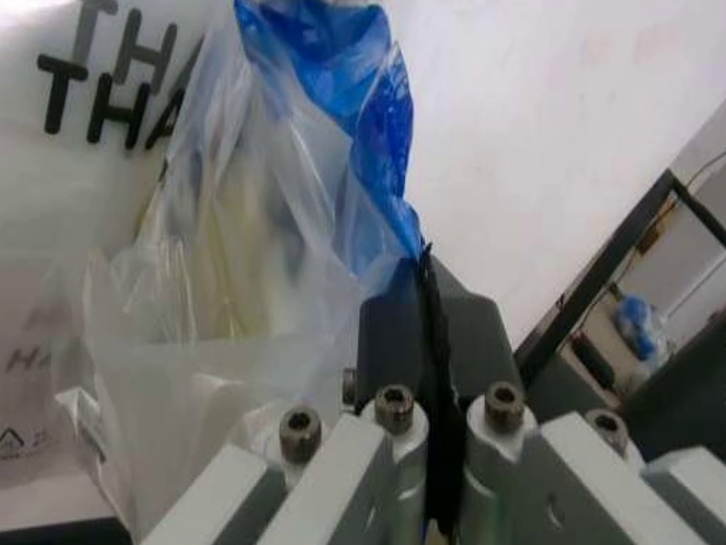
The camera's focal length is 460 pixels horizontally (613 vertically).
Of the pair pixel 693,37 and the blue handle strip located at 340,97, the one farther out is pixel 693,37.
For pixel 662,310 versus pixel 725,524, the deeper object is pixel 662,310.
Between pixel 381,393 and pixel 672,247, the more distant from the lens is pixel 672,247.
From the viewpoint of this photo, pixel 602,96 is 17 inches away.
